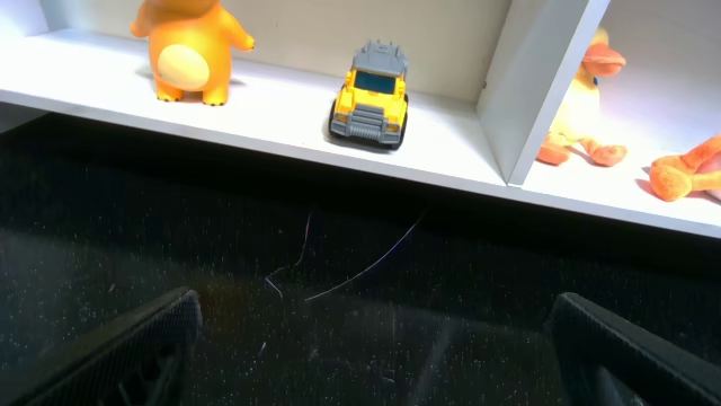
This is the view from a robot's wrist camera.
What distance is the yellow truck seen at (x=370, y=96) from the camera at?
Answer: 285 millimeters
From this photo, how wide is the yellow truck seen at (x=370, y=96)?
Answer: 53 millimeters
